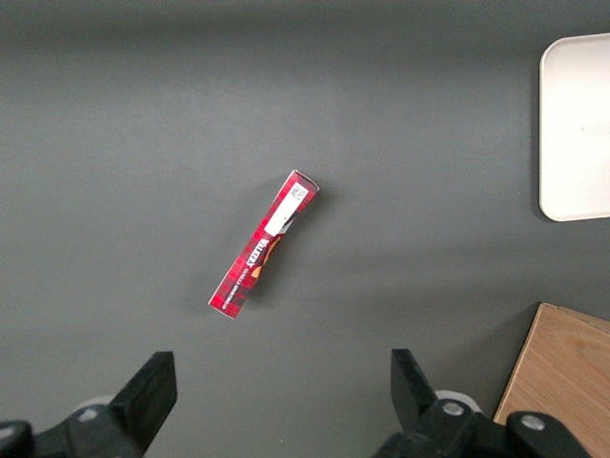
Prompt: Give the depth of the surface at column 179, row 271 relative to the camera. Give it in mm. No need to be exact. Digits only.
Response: 567

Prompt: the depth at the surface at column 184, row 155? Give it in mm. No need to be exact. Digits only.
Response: 541

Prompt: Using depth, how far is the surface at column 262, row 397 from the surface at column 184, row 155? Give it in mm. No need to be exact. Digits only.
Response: 402

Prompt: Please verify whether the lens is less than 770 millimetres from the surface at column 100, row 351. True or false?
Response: true

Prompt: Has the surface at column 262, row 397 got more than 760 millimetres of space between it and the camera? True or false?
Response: false

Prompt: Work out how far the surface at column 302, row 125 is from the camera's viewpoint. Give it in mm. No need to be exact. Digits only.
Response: 536

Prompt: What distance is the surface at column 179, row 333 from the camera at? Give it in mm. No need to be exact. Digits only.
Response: 583

